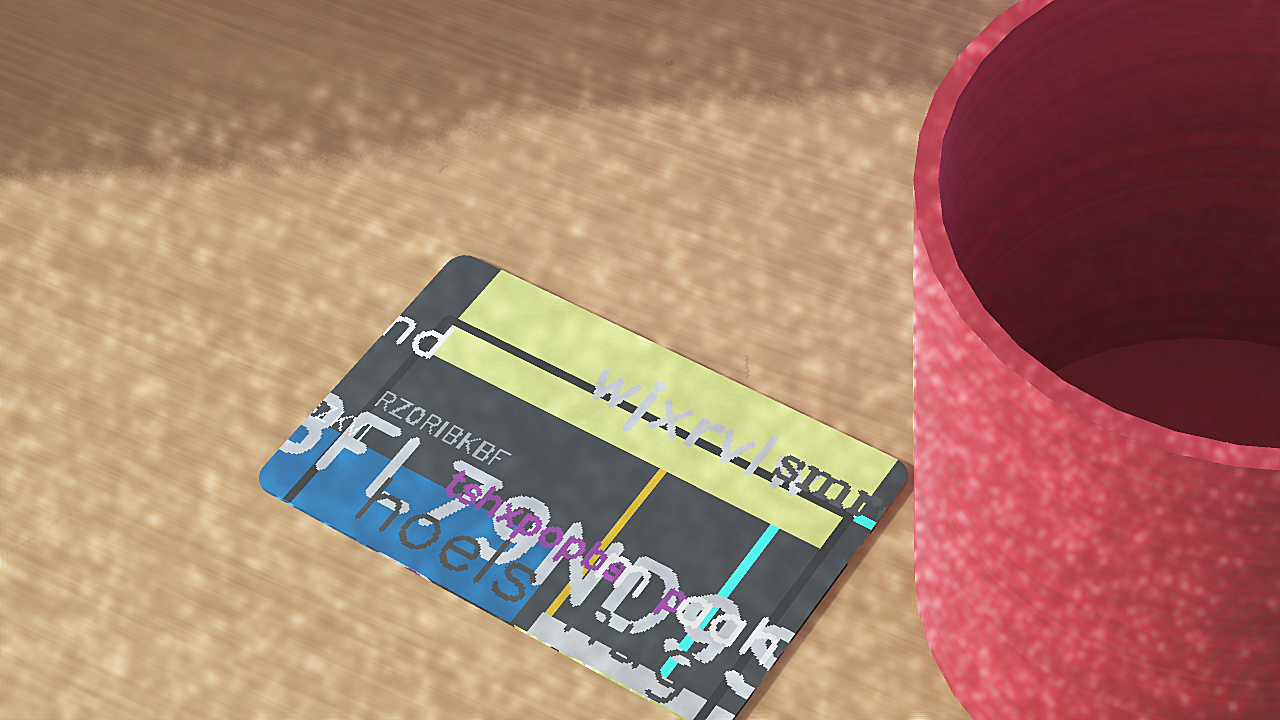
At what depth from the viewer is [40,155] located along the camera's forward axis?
0.451m

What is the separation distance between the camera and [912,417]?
401 mm

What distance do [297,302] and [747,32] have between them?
0.305ft

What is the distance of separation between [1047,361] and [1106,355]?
0.011 meters

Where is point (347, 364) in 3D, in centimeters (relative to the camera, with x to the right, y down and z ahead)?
(-4.6, 0.1, 41.7)

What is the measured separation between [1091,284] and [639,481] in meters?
0.073

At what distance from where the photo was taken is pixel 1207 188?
0.375 metres

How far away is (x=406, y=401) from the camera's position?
410 millimetres

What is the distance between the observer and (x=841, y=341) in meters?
0.412

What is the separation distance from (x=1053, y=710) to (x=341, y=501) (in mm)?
116

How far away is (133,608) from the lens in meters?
0.391

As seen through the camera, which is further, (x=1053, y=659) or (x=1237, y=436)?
(x=1237, y=436)

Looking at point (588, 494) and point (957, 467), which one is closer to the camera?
point (957, 467)

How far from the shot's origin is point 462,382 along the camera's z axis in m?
0.412

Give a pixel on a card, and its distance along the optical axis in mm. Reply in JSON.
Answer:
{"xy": [588, 487], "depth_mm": 397}

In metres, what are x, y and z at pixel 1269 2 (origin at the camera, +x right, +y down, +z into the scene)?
(0.083, -0.047, 0.345)

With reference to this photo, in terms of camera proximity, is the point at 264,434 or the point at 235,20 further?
the point at 235,20

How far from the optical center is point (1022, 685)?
34.7 centimetres
